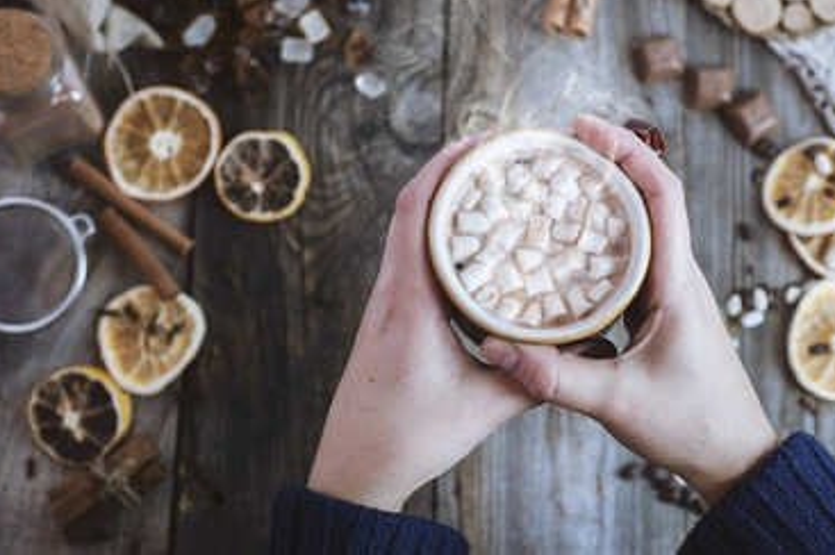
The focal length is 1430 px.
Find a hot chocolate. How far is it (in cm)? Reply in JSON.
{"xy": [538, 235], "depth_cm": 58.1}
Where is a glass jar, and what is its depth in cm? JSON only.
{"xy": [28, 85], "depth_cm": 70.6}
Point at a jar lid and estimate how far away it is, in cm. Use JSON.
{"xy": [7, 51], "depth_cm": 70.5}
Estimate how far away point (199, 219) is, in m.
0.776
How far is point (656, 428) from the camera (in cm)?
60.8
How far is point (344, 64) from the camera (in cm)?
78.5
